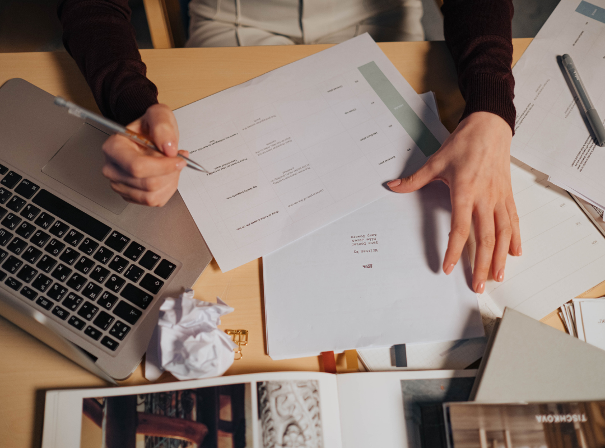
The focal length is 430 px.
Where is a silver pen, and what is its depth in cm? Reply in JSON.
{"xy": [119, 129], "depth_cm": 38.5}
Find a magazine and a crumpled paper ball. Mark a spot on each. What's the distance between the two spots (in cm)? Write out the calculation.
Magazine: pixel (259, 412), depth ≈ 38.0 cm
Crumpled paper ball: pixel (190, 340), depth ≈ 39.2 cm
Difference in the image plane ≈ 8.9 cm
Depth difference = 39.2 - 38.0 = 1.2 cm
Total distance = √(difference in the image plane² + depth difference²) = √(8.9² + 1.2²) = 9.0 cm
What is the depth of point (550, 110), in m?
0.53
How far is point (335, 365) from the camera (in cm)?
42.8
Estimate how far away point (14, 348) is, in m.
0.42
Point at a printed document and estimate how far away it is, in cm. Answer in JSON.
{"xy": [301, 147], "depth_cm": 50.7}
